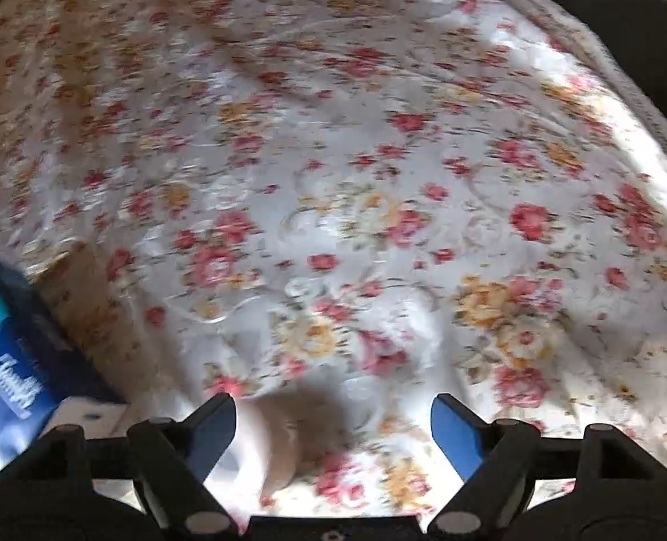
> Measure the straight-line distance from the point at x=147, y=112 to the point at x=113, y=329. Use meters. Round it.
0.22 m
> What's the distance from my viewpoint to the point at x=443, y=6 (meters)? Round it.
0.36 m
> Which one is less deep in the scene, the point at x=390, y=91 or the point at x=113, y=329?
the point at x=113, y=329
> Would you say the point at x=147, y=112 sits under 0.2 m away from the camera?
no
> Estimate the distance from the camera to the point at x=128, y=330. Use meters. Round it.
0.24 m
